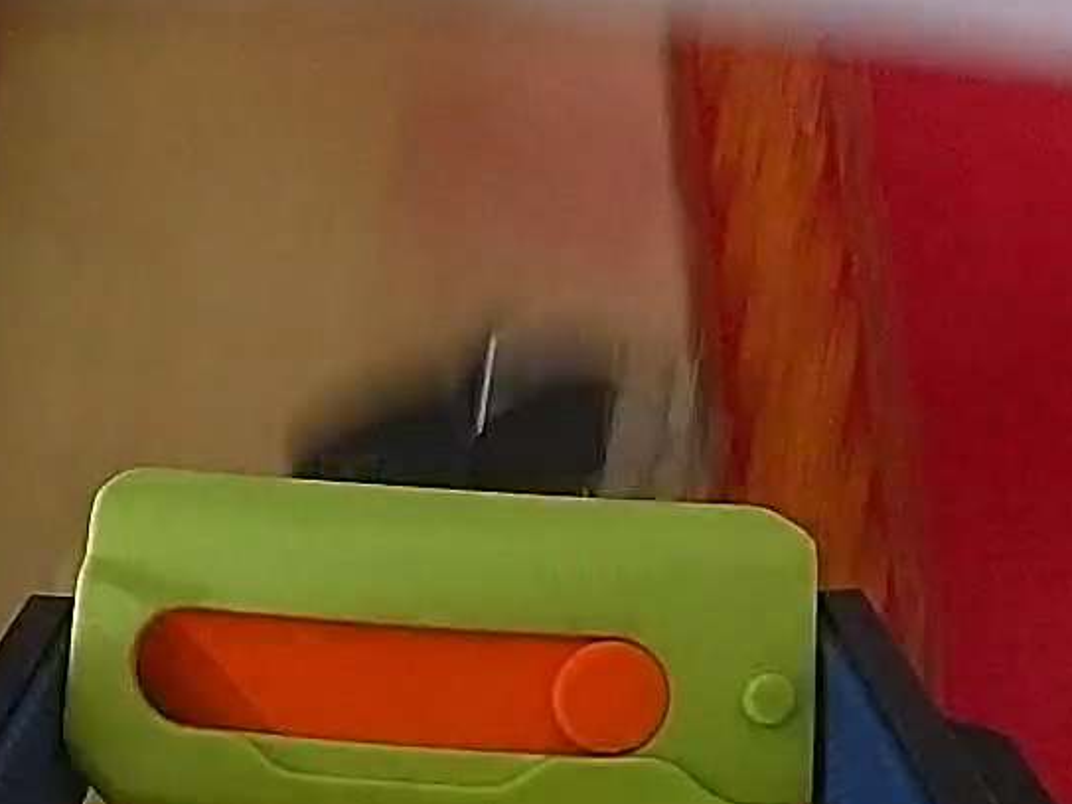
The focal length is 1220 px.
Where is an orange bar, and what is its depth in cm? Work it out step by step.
Location: (214, 666)
Opposite edges: (134, 666), (668, 704)
Apparent size = √((668 - 134)² + (704 - 666)²) = 535 px
Physical size ≈ 4.5 cm
Distance = focal length · physical size / apparent size = 1220 · 4.5 / 535 = 10.3 cm
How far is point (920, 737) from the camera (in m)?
0.09
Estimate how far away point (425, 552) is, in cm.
10.2
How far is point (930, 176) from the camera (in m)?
0.18
